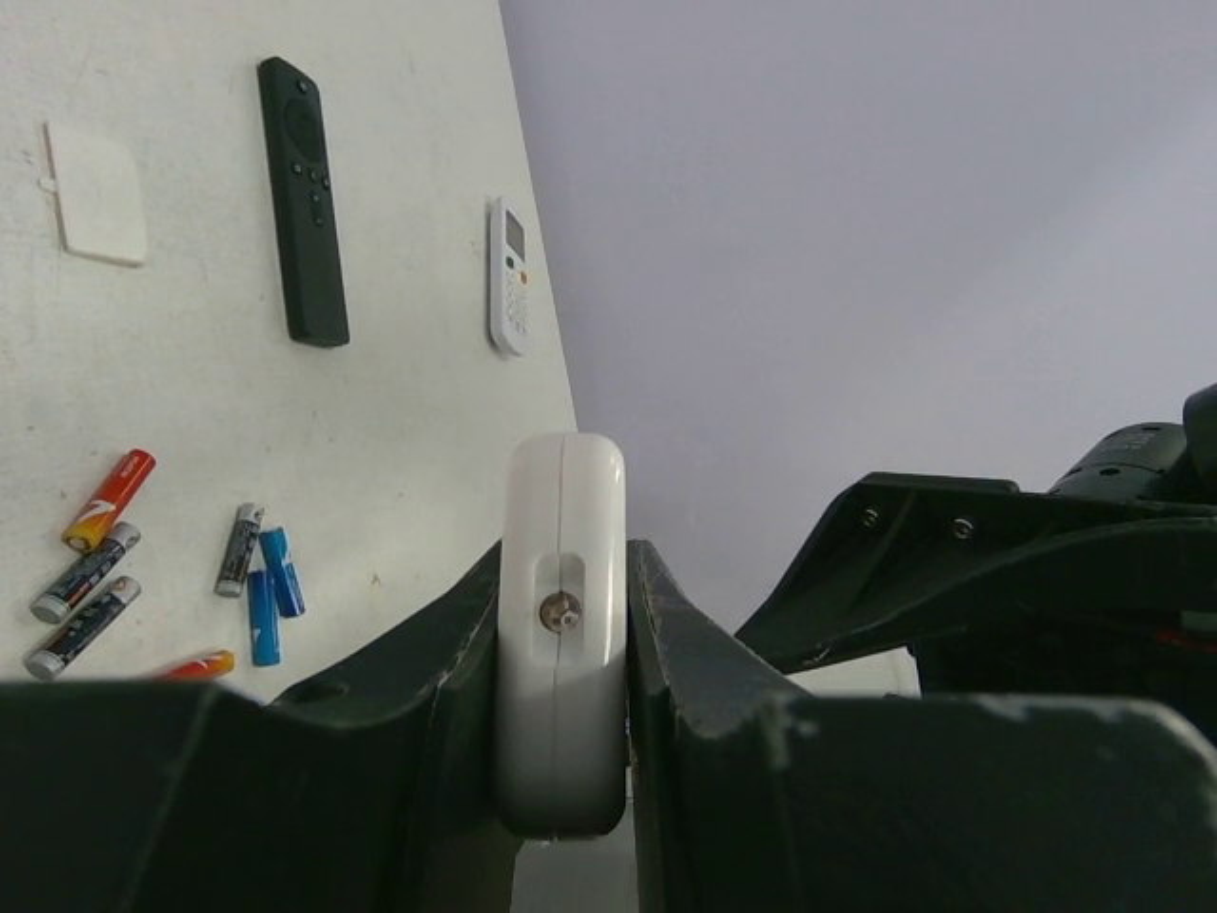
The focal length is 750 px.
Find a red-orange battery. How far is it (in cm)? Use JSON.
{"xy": [120, 485], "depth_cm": 27.3}
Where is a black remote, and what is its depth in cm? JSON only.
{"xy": [310, 265], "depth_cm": 39.2}
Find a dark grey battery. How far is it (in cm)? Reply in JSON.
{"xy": [65, 594], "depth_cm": 24.8}
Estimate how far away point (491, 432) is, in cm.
60.8
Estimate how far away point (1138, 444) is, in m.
0.258
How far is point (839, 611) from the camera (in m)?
0.206
